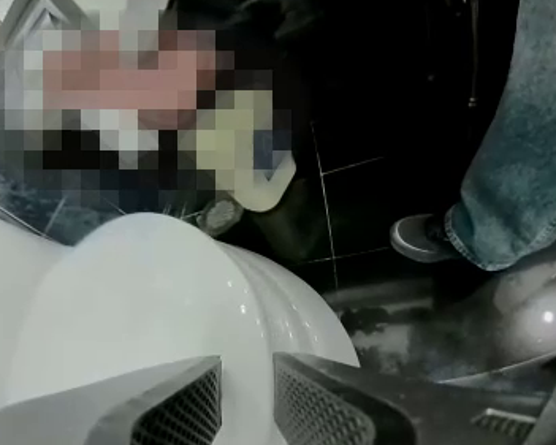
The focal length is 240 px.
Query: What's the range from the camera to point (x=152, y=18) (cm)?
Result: It's roughly 13.2 centimetres from the lens.
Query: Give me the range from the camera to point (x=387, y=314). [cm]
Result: Depth: 54.2 centimetres.
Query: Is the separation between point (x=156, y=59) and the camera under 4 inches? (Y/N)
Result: N.
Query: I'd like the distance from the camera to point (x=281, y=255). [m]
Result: Roughly 0.713 metres from the viewpoint.
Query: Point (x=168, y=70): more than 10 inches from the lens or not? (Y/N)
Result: N.
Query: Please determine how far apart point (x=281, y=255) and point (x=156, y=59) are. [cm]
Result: About 61.2 centimetres apart.
